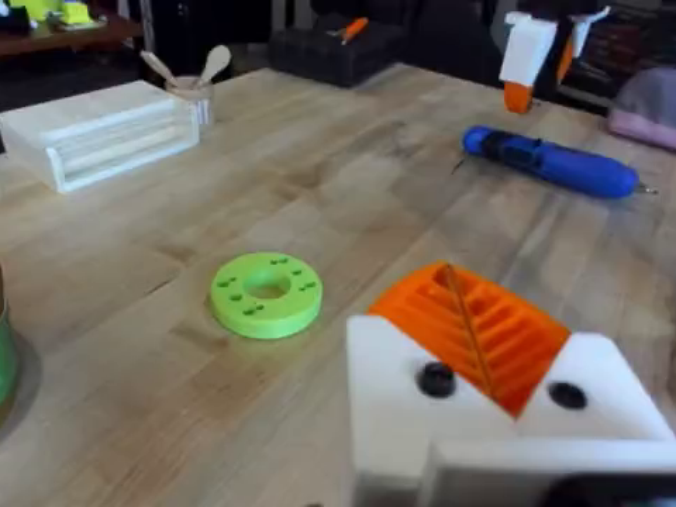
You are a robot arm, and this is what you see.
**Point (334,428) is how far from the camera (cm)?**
33.6 cm.

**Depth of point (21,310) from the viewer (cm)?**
39.7 cm or so.

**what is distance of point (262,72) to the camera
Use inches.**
It's roughly 36.8 in from the lens.

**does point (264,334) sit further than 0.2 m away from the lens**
yep

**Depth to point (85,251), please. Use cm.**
Roughly 46.4 cm.

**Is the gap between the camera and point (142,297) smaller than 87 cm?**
yep

